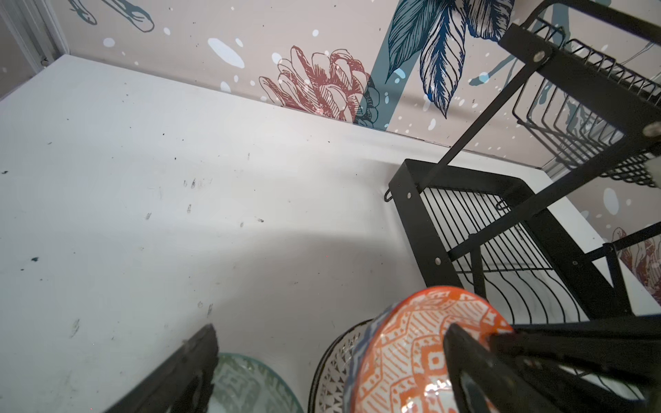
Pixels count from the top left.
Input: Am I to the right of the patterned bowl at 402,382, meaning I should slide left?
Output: Nope
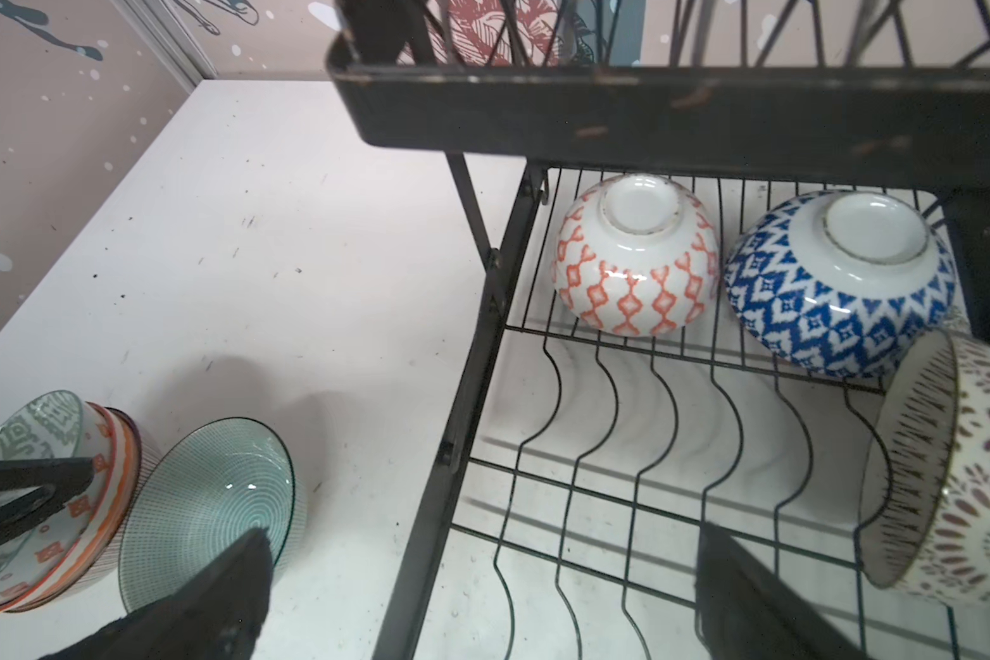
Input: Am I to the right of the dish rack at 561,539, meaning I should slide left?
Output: Nope
